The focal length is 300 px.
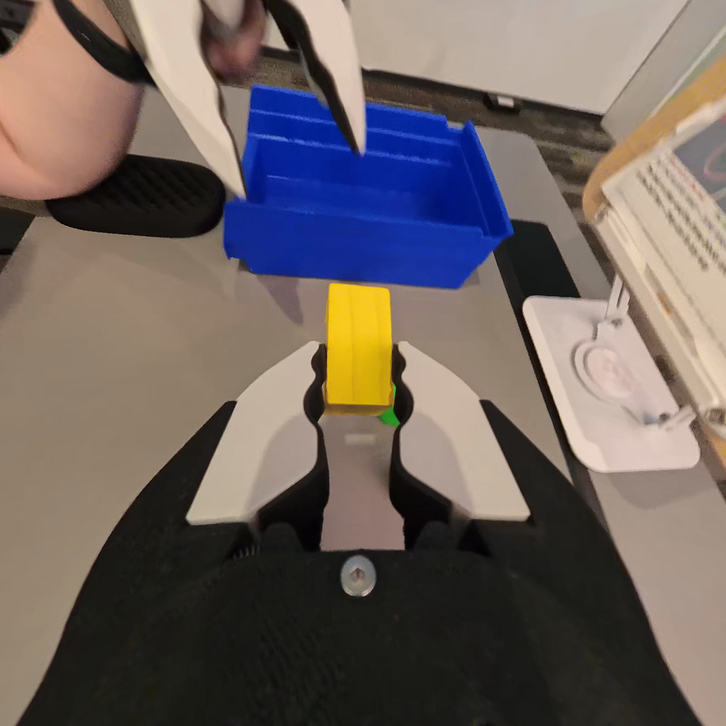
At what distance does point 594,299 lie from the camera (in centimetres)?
44.2

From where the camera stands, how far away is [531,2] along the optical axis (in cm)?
200.3

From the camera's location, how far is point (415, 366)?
0.363ft

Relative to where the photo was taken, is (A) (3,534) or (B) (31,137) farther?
(B) (31,137)

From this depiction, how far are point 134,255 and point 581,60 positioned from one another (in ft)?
11.31

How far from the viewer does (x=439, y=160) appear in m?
0.44

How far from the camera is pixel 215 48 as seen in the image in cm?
17.6

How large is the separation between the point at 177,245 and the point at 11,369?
7.68 inches

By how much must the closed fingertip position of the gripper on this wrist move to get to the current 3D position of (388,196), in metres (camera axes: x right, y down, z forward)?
(0.041, -0.248, 0.321)

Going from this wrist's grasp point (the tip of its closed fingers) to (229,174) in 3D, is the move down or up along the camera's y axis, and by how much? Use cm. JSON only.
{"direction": "up", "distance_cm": 8.8}

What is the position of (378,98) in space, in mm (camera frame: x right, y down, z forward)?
(108, -1864, 2143)

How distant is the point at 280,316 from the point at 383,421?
16.2 centimetres

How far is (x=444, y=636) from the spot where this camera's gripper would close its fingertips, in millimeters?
112

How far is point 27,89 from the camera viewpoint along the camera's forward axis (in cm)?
24.6

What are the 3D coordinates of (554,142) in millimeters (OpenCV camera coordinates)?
(1460, -1679, 2322)

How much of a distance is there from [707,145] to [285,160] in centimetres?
43.6

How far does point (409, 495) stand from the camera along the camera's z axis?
0.233 ft

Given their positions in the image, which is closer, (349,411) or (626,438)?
(349,411)

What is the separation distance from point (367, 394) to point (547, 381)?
12.24 inches

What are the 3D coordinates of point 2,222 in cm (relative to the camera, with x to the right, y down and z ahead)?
(-53.0, -20.6, 44.8)

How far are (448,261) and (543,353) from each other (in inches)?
6.51

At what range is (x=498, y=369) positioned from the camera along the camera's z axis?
360mm

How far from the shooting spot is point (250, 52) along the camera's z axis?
0.604ft

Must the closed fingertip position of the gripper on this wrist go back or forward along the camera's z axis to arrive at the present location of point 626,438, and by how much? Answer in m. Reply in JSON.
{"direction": "forward", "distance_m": 0.196}

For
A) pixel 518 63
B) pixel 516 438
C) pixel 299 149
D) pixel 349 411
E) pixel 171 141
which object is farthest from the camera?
pixel 518 63

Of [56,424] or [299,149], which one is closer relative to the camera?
[56,424]

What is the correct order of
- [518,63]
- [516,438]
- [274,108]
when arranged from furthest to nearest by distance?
[518,63] > [274,108] > [516,438]
